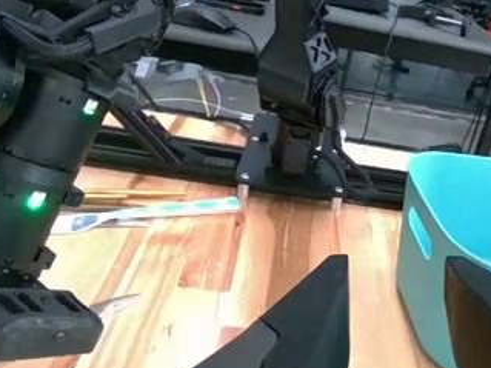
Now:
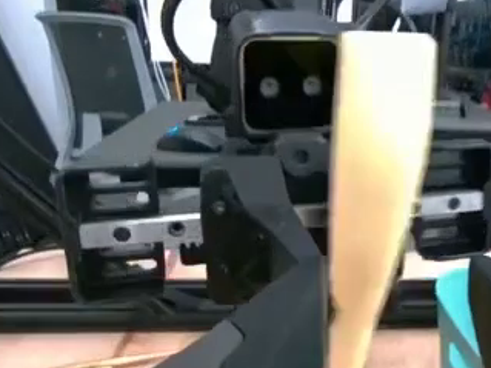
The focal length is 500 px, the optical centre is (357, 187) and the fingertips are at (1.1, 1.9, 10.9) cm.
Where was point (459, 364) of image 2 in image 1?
[417, 225]
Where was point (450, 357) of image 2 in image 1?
[409, 222]
